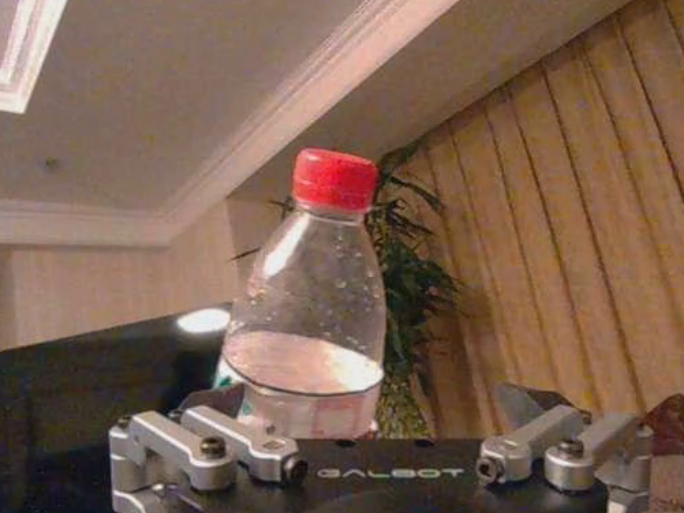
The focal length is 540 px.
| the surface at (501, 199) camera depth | 254 centimetres. |
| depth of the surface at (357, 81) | 213 centimetres. |
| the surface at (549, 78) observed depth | 236 centimetres. |
